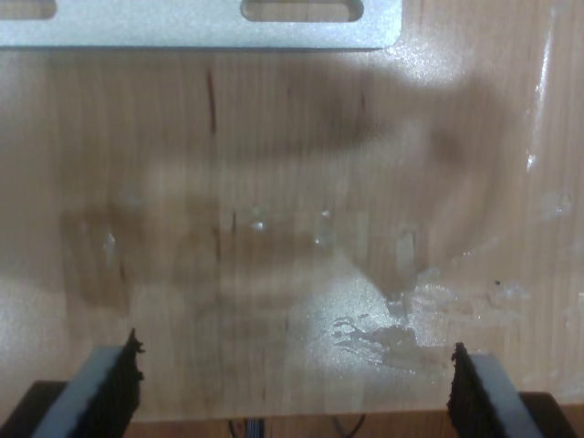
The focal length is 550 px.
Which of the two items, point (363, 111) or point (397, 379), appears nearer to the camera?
point (363, 111)

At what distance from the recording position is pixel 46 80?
14.1cm

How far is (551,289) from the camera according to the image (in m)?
0.173

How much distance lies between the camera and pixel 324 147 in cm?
15.4

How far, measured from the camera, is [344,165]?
15.6 centimetres

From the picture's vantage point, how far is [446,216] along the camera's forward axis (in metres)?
0.163

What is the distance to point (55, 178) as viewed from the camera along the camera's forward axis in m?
0.148

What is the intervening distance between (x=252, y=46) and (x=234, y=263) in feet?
0.197

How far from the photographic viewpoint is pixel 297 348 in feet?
0.554

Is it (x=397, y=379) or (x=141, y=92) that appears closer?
(x=141, y=92)

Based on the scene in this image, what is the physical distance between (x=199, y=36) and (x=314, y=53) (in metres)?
0.030

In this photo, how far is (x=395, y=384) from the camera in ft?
0.576

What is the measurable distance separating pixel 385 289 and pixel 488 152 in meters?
0.050

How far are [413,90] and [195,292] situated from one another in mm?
84

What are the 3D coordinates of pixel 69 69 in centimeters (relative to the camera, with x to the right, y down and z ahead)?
(-5.8, -3.7, 14.1)

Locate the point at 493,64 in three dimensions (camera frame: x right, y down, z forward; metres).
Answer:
(0.053, -0.042, 0.153)

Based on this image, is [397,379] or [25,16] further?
[397,379]

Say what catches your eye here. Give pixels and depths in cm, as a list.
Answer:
- slotted metal bracket (202, 27): 13.9 cm
